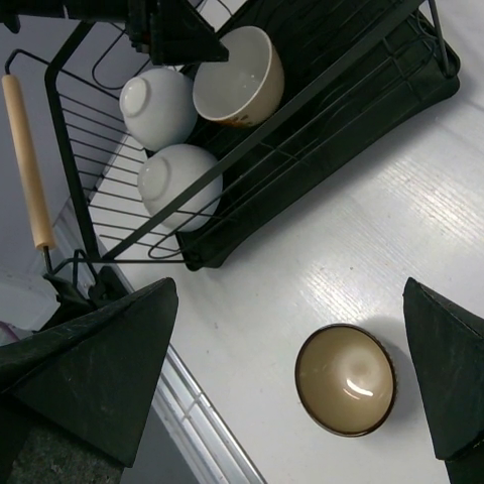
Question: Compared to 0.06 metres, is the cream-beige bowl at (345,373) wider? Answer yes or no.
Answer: yes

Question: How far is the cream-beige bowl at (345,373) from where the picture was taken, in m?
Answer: Close to 0.454 metres.

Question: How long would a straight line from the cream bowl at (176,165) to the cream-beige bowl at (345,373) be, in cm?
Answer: Best guess: 31.8 centimetres.

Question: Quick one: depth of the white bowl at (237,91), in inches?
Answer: About 19.1 inches from the camera.

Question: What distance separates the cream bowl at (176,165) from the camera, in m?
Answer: It's 0.483 metres away.

